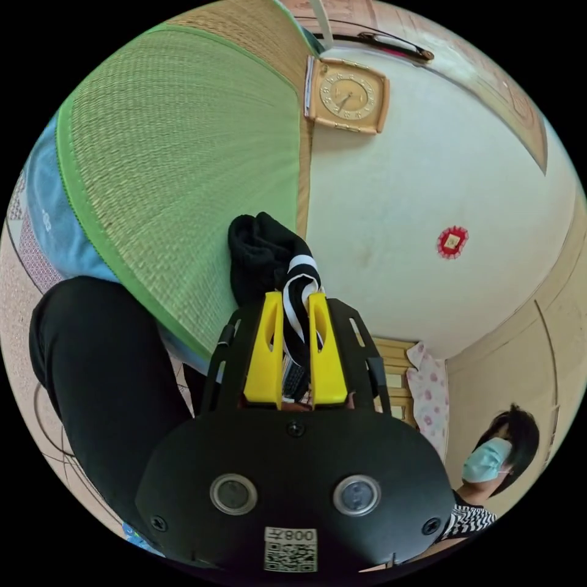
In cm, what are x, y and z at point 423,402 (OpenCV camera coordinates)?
(150.0, 122.0, 148.5)

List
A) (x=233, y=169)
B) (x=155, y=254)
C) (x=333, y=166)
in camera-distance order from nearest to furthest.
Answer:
(x=155, y=254) < (x=233, y=169) < (x=333, y=166)

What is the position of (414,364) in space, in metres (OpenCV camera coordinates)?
(1.441, 0.795, 1.721)

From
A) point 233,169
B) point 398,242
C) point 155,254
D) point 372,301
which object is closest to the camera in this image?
point 155,254

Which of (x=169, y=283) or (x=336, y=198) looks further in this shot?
(x=336, y=198)

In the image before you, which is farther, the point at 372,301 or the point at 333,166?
the point at 372,301

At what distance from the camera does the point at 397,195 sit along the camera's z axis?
0.818 meters

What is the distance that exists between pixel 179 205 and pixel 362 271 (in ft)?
4.348

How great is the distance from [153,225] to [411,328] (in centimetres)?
228.7

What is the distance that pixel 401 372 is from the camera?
173.6 centimetres

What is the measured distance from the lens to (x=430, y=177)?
67.1cm

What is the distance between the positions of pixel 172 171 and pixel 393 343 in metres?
2.341

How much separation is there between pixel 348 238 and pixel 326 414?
3.927ft

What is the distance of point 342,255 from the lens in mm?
1218

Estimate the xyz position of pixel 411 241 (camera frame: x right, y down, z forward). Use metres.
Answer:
(0.817, -0.412, 1.030)

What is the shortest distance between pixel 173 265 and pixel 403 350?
2353 millimetres

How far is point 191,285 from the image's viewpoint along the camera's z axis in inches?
8.24

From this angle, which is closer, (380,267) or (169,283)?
(169,283)

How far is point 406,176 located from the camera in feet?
2.345

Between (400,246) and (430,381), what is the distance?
1.803 m

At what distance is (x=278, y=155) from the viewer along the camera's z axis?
0.373 meters

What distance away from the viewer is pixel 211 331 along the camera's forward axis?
260 millimetres

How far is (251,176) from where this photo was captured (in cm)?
29.4
